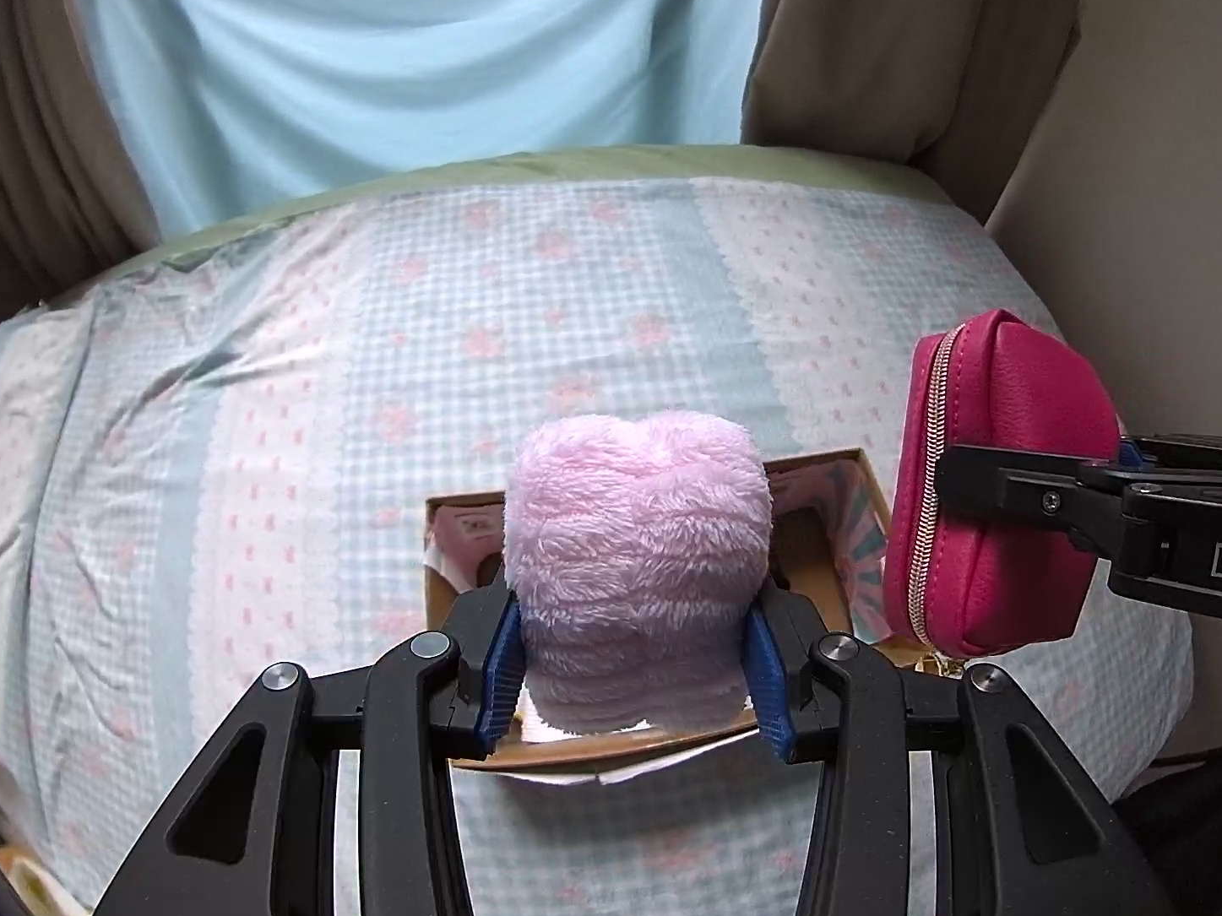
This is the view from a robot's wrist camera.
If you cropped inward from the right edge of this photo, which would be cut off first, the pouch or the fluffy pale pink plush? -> The pouch
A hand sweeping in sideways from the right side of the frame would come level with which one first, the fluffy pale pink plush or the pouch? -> The pouch
